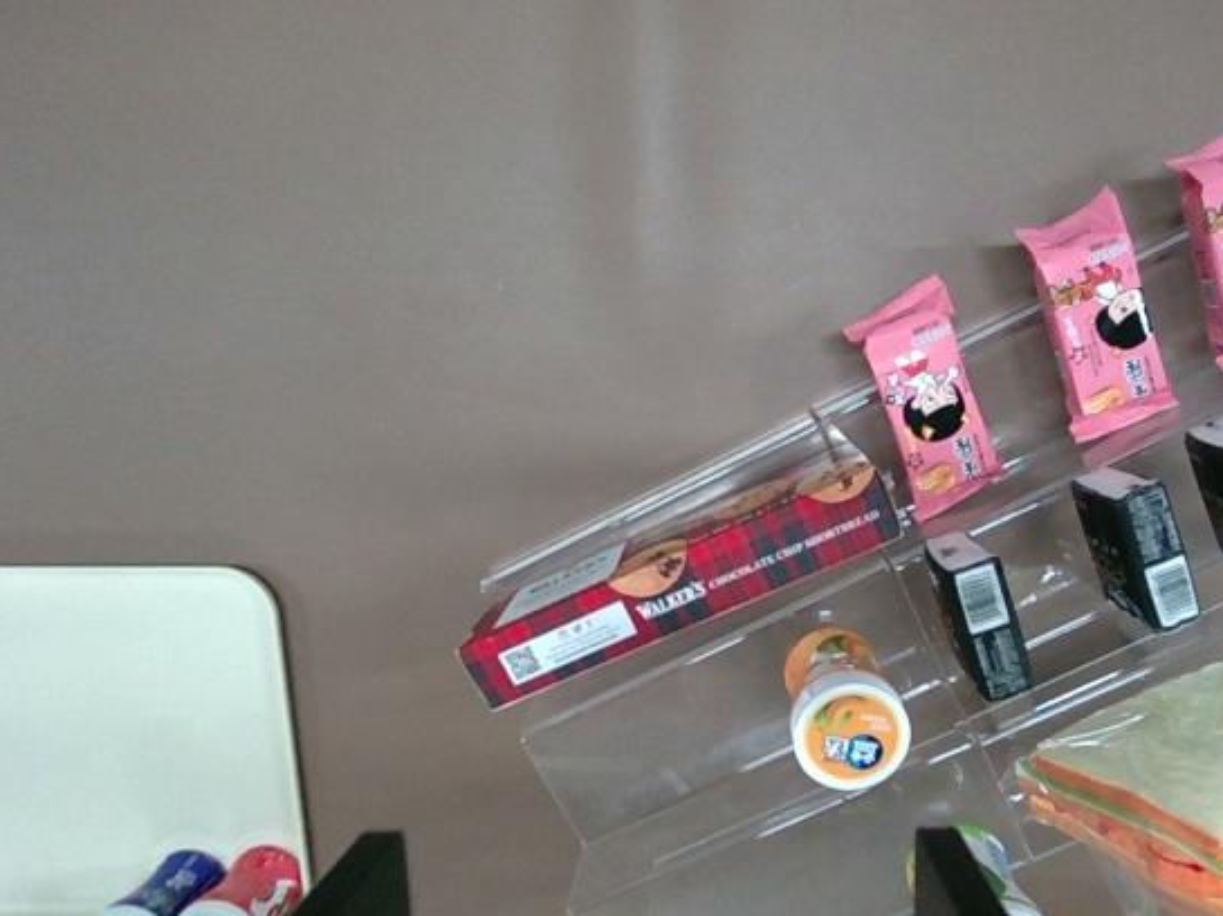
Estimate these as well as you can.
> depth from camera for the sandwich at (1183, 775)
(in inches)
13.9 in
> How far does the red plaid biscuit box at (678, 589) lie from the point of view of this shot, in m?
0.448 m
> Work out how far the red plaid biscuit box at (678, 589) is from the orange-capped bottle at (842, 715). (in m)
0.107 m
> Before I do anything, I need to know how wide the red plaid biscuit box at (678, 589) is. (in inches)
2.0 in
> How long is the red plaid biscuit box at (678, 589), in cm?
24.0 cm
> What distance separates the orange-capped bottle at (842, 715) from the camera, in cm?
39.8 cm
